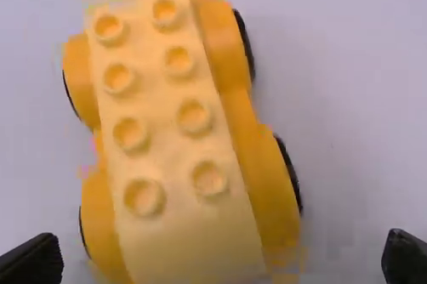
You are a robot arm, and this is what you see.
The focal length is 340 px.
[INFO] the pale yellow studded block at x=159, y=125 forward separation from the fingertips along the gripper's pointing direction: 0.2 inches.
[INFO] pre-approach fingertip alignment for the pale yellow studded block at x=159, y=125: Left 0.6 inches, up 1.5 inches.
